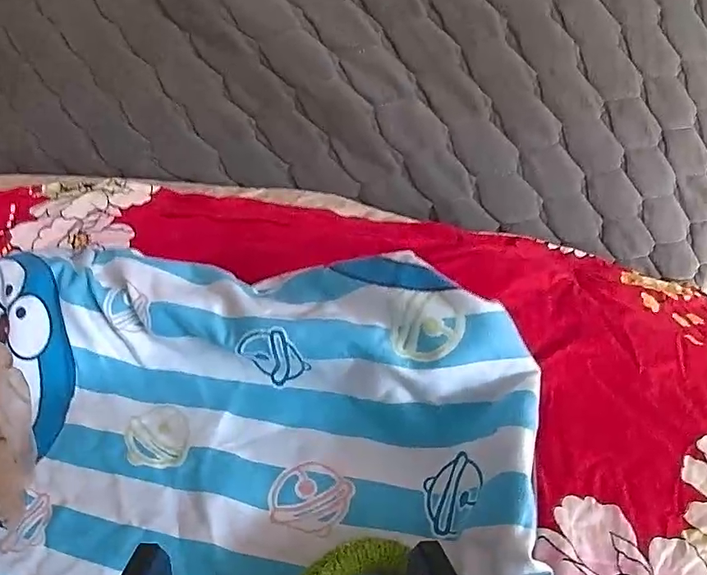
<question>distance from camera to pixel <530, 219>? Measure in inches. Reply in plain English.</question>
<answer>The distance from the camera to pixel <530, 219> is 18.0 inches.</answer>
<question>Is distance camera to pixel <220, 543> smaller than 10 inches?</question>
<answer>yes</answer>
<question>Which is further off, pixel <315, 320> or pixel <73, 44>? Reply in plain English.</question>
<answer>Depth comparison of pixel <315, 320> and pixel <73, 44>: the farther is pixel <73, 44>.</answer>
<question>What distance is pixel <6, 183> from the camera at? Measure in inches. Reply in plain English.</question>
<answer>The distance between the lens and pixel <6, 183> is 16.3 inches.</answer>
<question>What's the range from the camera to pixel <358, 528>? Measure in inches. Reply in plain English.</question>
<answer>The camera is separated from pixel <358, 528> by 7.8 inches.</answer>
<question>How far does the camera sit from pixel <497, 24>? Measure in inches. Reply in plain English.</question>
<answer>The depth at pixel <497, 24> is 14.7 inches.</answer>
